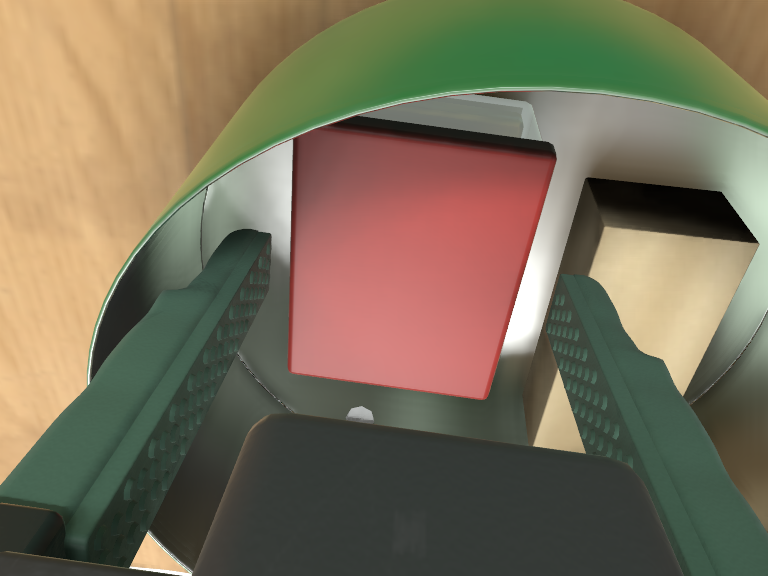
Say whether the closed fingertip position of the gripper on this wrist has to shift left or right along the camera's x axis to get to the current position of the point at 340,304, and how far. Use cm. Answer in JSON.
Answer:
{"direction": "left", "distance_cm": 1.9}

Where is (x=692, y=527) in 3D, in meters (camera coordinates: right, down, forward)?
(0.043, 0.033, 0.089)

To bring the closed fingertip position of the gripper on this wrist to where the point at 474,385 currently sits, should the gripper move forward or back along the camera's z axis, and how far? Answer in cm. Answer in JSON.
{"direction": "forward", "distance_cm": 2.3}

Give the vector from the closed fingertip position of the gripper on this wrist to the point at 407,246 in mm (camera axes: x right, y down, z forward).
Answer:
(-1, -9, -3)

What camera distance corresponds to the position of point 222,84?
0.189 metres

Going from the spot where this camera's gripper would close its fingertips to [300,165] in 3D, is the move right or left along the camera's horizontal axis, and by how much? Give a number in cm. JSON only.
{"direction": "left", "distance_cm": 2.7}

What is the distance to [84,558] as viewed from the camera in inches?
3.02

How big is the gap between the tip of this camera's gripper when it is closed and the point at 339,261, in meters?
0.020

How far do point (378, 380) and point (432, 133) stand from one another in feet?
0.260

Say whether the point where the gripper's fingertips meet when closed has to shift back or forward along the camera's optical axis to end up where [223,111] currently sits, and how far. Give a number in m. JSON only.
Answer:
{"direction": "forward", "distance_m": 0.026}

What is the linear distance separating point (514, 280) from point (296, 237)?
0.058m

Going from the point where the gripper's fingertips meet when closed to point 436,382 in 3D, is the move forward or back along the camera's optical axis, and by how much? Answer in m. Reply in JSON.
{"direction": "forward", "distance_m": 0.024}

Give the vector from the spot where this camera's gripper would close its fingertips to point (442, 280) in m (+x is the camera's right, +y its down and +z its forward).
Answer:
(0.008, 0.000, 0.002)

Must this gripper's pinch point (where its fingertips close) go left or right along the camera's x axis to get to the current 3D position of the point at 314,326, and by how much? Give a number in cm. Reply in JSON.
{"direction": "left", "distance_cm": 2.7}

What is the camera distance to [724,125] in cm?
18.0

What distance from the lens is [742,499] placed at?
0.313 ft

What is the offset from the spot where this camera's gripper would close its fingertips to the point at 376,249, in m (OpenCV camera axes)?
(-0.009, -0.008, -0.002)

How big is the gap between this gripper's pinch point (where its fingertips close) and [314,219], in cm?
3.0

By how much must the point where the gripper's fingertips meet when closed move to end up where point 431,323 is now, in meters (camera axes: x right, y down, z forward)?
(0.006, 0.012, 0.011)
